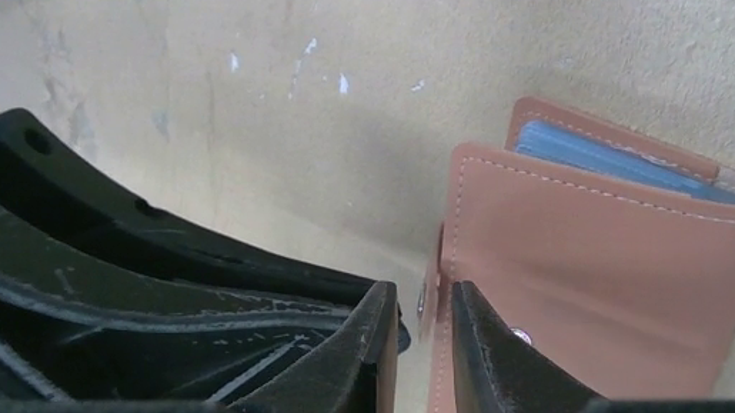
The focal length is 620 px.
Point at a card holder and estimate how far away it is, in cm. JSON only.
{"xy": [608, 243], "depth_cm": 15.1}
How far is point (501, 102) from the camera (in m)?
0.187
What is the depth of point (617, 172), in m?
0.161
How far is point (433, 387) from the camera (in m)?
0.198
